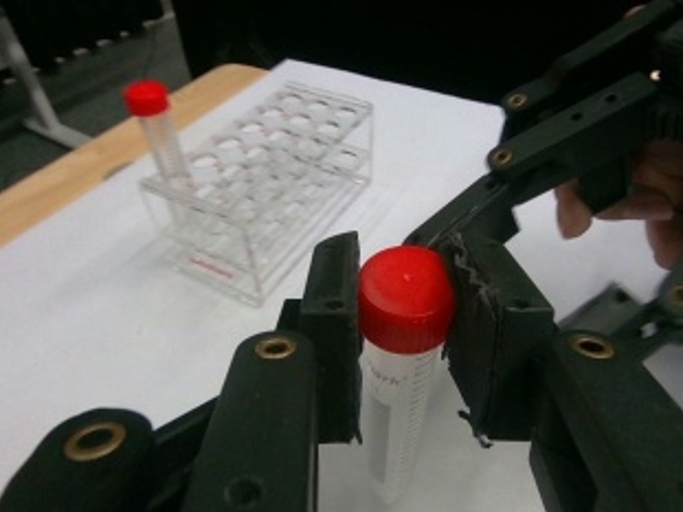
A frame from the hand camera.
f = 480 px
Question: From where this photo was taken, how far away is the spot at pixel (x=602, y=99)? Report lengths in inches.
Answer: 5.5 in from the camera.

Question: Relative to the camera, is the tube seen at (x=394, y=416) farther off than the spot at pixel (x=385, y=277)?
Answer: Yes.

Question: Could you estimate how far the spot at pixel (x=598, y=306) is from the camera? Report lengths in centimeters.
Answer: It's about 11.2 cm away.

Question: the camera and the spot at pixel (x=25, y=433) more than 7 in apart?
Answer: Yes.

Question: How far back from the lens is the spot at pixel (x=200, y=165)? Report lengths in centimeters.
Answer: The camera is 30.8 cm from the spot at pixel (x=200, y=165).

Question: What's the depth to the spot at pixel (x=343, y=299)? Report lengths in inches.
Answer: Its depth is about 2.9 in.

